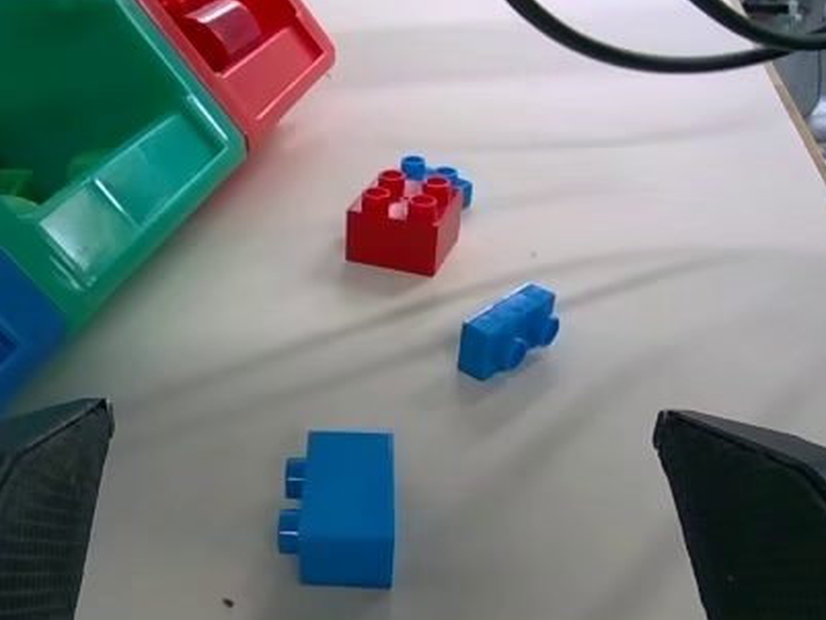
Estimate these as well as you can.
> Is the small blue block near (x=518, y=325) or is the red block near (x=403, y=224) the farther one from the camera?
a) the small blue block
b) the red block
b
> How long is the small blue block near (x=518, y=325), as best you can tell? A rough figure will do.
0.03 metres.
